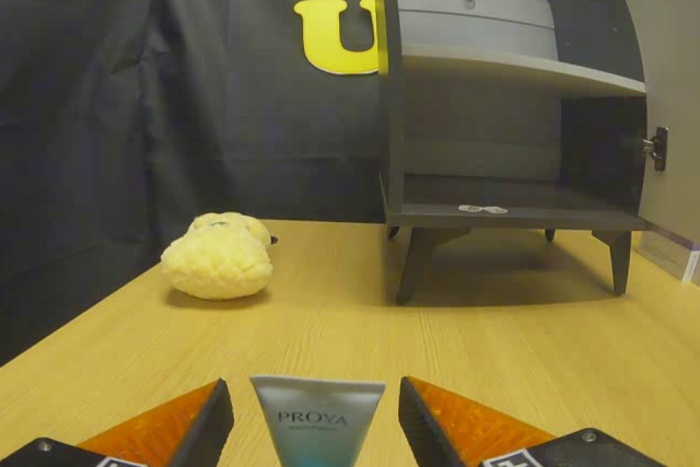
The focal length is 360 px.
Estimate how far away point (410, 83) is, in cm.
51.6
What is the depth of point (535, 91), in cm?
45.7
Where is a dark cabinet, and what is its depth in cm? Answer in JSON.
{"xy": [502, 69], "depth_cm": 32.5}
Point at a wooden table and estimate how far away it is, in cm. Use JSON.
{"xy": [550, 351], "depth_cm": 28.3}
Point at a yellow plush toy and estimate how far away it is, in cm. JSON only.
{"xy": [219, 257], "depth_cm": 39.1}
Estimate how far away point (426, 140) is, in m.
0.552
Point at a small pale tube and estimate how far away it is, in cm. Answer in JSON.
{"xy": [317, 440], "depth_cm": 12.4}
